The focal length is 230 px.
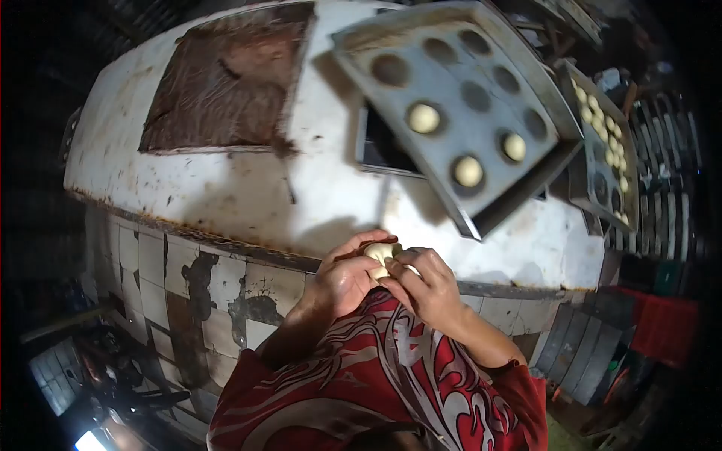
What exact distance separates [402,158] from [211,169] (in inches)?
16.18

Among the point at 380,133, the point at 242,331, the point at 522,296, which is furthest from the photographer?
the point at 242,331

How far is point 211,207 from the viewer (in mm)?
433

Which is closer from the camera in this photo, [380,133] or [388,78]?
[388,78]

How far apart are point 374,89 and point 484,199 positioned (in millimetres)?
272

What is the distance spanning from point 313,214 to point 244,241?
158 mm

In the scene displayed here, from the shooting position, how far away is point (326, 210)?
43.5cm

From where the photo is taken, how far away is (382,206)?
1.442 ft

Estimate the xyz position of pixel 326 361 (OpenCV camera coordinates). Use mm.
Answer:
(-37, 170, 252)

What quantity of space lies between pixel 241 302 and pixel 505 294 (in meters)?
1.43

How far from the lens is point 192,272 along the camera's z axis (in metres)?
1.31

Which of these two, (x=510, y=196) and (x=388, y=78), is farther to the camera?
(x=510, y=196)

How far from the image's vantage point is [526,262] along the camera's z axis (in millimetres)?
440

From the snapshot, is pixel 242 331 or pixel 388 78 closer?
pixel 388 78

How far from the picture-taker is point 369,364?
0.803 ft

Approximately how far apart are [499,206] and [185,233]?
723 mm

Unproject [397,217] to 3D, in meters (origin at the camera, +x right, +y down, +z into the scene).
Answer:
(0.079, -0.017, 0.443)

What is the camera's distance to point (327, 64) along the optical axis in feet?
1.38

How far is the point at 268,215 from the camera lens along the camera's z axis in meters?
0.43

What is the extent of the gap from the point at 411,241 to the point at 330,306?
235mm

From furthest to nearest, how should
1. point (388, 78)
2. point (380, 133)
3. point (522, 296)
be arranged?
point (522, 296)
point (380, 133)
point (388, 78)

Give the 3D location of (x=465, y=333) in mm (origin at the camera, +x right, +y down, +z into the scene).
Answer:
(152, 150, 272)

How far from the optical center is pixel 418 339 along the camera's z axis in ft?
1.02
